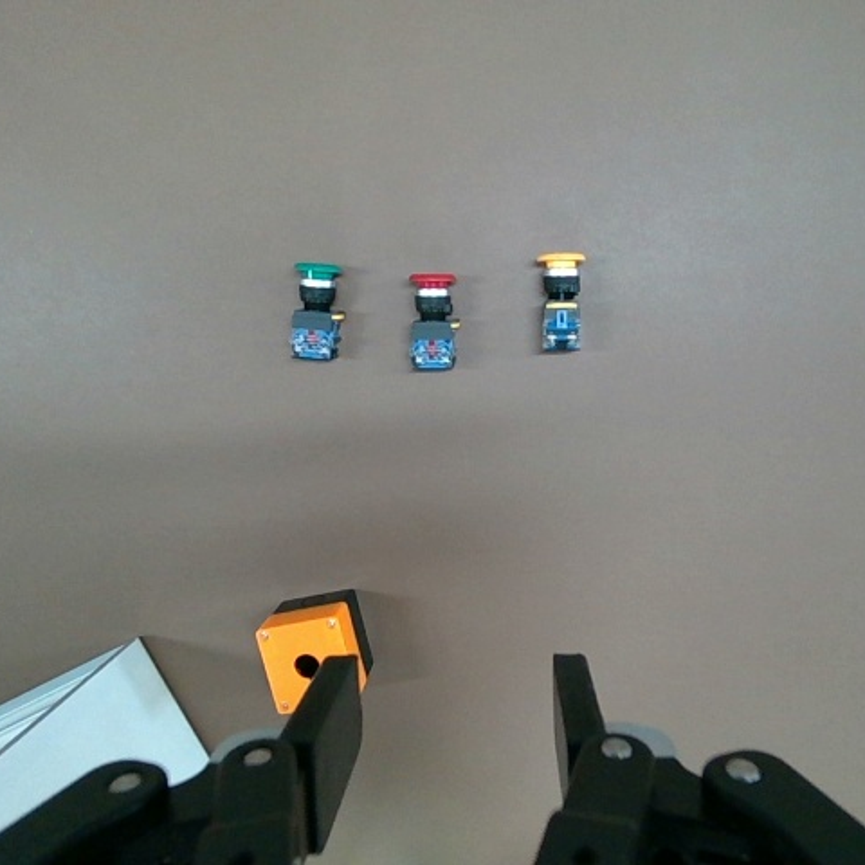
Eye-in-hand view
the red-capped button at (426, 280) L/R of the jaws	Left.
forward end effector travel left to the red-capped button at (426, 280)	0.416 m.
